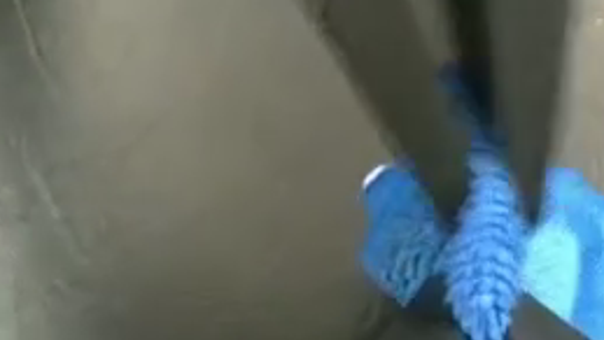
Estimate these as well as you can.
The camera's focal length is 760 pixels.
Prompt: What's the distance from my viewpoint to the surface at (106,17)? Report lengths in cm. Round it. Just the number.
Response: 22

Prompt: How far is the surface at (248,89) beyond the surface at (8,287) as seen from the camera? Report lengths in cm. Round it. Just the number.
Response: 5

Prompt: The surface at (194,313) vs the surface at (483,143): is the first one farther from the camera?
Response: yes

Prompt: The surface at (591,85) is it farther from camera than the surface at (509,150)?
Response: yes

Prompt: Find the distance between the surface at (509,150) and the surface at (248,89). Report lengths in cm. Round it. Just the number.
Response: 13

